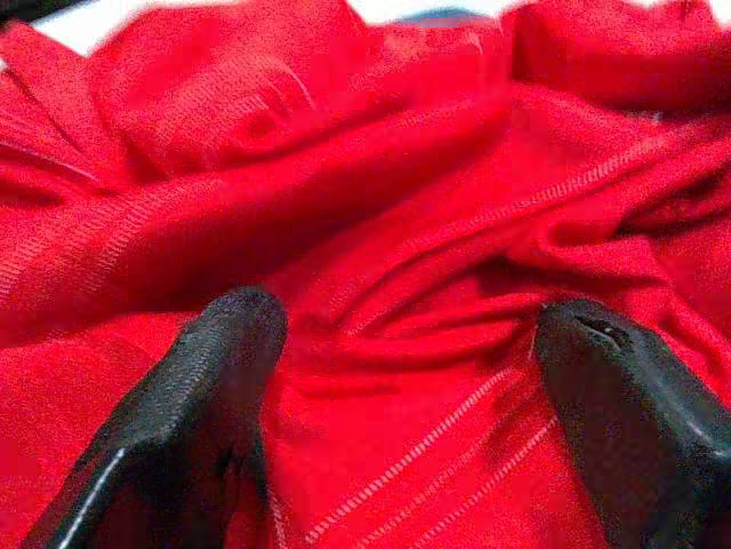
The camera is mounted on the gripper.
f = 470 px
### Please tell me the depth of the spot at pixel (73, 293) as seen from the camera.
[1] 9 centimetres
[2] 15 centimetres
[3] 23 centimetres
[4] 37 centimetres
1

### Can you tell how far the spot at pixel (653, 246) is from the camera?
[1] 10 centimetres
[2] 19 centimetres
1

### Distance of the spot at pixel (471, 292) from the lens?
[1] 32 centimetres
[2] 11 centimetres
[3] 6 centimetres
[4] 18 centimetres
2

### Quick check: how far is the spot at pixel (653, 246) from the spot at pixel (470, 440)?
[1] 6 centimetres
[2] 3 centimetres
1

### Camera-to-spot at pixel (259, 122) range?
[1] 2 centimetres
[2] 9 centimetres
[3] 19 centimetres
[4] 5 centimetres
2

